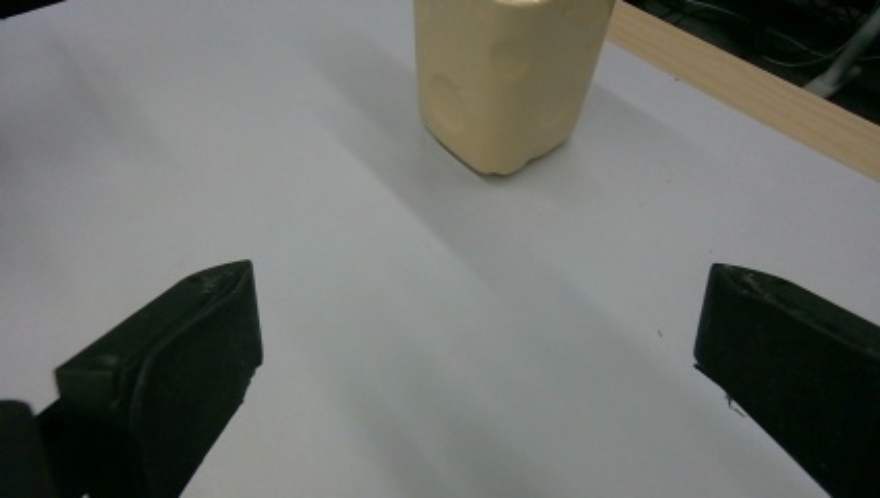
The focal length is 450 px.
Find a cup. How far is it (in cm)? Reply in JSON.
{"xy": [507, 79], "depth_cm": 21.2}
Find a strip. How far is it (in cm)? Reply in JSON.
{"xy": [748, 98], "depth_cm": 35.2}
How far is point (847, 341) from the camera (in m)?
0.062
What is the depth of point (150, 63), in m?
0.345
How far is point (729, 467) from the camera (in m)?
0.185
